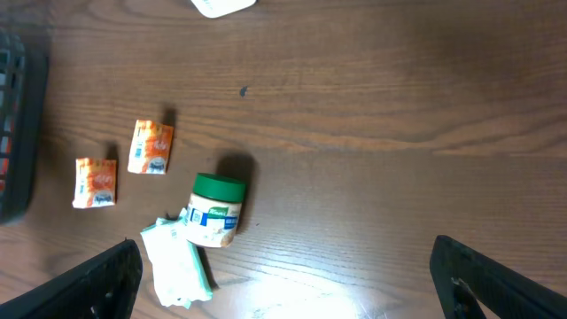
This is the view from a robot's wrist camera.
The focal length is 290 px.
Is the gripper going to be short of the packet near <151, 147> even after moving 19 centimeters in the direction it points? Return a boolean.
true

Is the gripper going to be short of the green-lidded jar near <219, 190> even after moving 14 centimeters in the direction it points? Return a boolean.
true

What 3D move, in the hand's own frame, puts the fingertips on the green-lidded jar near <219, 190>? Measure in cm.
left: 7.6 centimeters, down: 11.0 centimeters and forward: 22.9 centimeters

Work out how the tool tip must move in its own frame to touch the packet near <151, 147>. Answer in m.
left: 0.185 meters, down: 0.083 meters and forward: 0.301 meters

